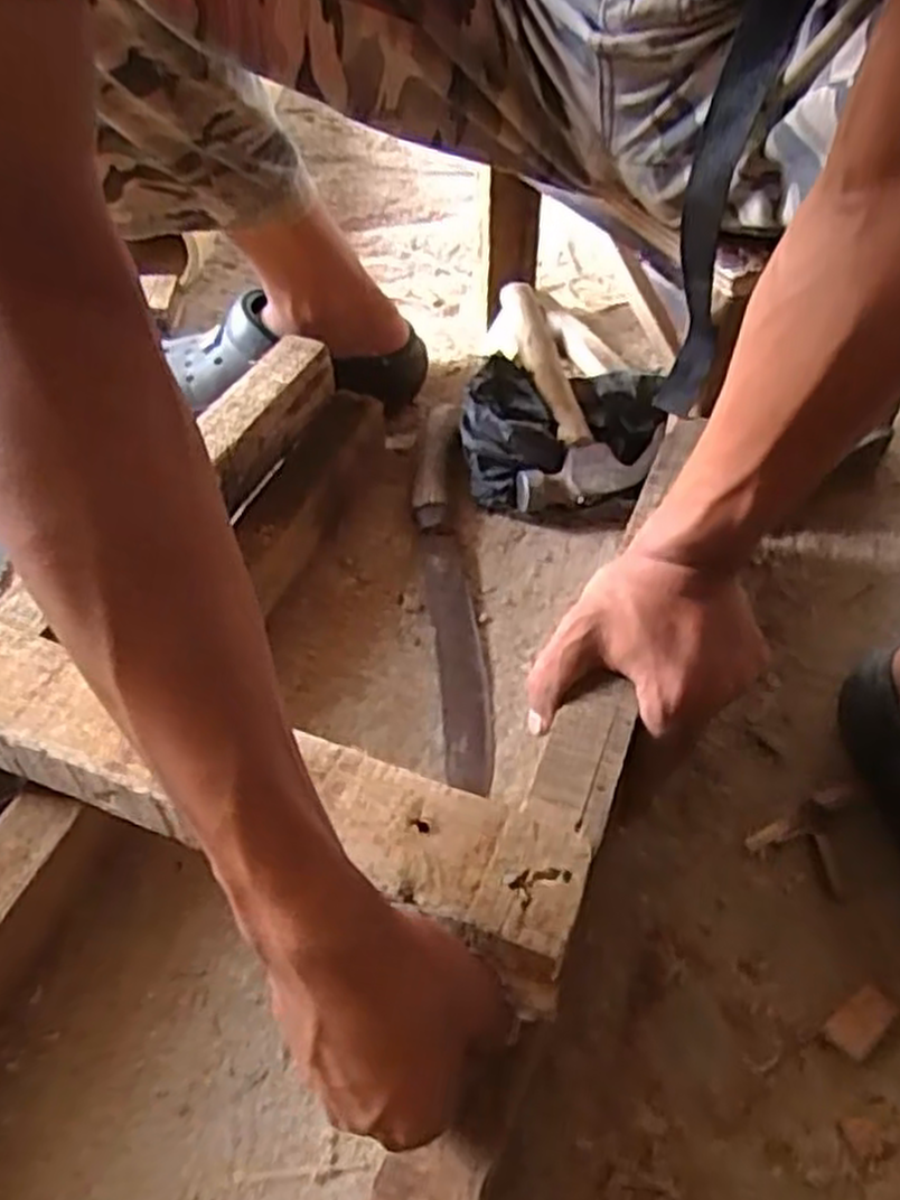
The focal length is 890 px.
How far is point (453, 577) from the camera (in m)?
0.631
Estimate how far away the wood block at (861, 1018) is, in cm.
45.6
